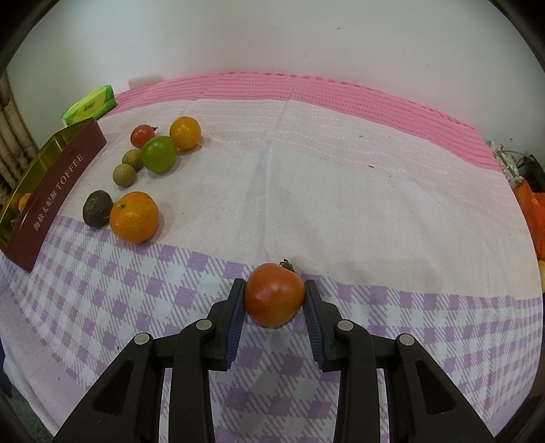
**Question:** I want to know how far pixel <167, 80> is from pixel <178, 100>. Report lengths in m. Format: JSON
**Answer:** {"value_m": 0.18}

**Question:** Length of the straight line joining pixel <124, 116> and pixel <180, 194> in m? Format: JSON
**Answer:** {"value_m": 0.29}

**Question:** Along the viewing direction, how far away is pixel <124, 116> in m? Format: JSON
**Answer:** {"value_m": 0.28}

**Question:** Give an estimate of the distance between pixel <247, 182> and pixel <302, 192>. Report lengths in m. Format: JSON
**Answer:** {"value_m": 0.05}

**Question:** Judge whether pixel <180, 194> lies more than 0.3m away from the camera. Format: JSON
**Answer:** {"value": false}

